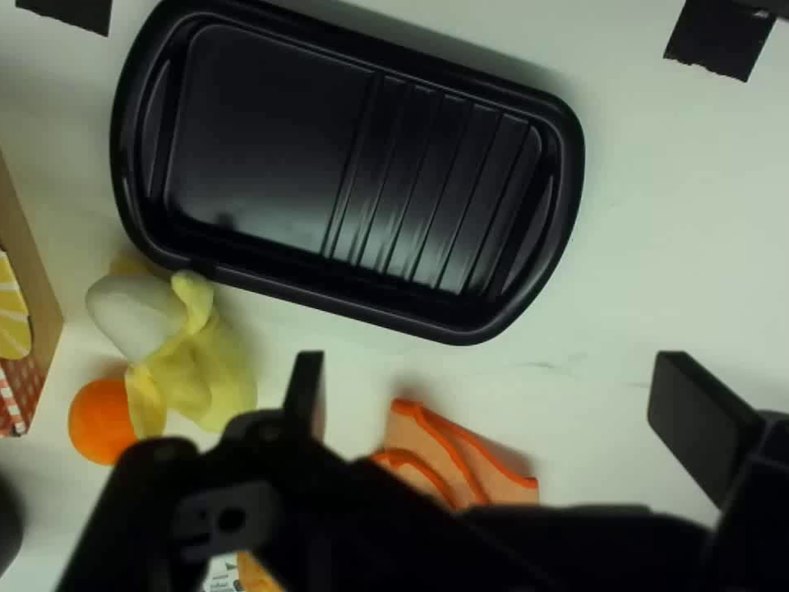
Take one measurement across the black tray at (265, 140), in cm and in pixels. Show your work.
Real size ~ 26.2 cm
Edge pixels: (113, 107), (571, 231)
Size in the image = sqrt((571 - 113)**2 + (231 - 107)**2) = 474 px
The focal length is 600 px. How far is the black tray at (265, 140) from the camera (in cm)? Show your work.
Depth = focal length * real size / size in the image = 600 * 26.2 / 474 = 33.2 cm
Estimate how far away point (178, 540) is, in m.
0.092
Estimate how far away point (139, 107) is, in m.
0.322
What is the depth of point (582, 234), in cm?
36.9
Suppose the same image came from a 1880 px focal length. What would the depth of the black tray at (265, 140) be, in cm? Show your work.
Depth = focal length * real size / size in the image = 1880 * 26.2 / 474 = 103.9 cm
